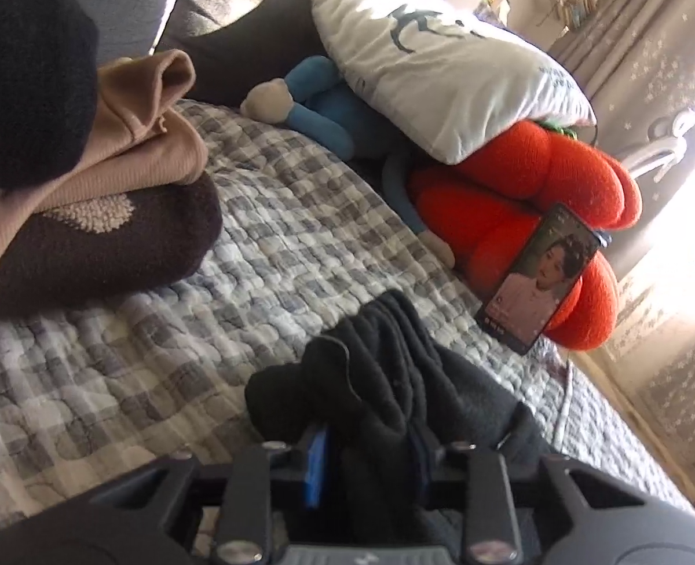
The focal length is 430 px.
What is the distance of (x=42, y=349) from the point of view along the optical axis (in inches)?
6.71

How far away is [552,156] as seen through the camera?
0.479 meters

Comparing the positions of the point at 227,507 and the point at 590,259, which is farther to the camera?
the point at 590,259

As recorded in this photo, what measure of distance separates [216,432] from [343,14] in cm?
52.6

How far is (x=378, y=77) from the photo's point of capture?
47.6 cm

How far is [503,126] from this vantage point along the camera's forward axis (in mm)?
460

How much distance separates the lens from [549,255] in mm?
436

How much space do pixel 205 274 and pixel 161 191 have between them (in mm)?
76

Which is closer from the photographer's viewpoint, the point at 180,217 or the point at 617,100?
the point at 180,217

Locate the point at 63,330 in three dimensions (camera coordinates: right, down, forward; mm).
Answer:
(-145, 21, 187)

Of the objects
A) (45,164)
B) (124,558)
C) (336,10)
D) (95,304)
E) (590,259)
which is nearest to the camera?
(124,558)

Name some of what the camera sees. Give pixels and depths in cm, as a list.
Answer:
- red cushion (534, 189): 48.4 cm
- checked quilt (152, 357): 19.9 cm

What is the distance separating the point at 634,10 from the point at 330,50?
201.8cm

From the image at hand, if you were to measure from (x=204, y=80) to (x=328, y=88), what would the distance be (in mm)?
159

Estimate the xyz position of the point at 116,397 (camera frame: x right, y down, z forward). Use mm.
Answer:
(-109, 51, 177)

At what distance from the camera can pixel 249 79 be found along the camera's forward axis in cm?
50.0

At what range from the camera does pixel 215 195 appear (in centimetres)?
23.7

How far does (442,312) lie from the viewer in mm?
421
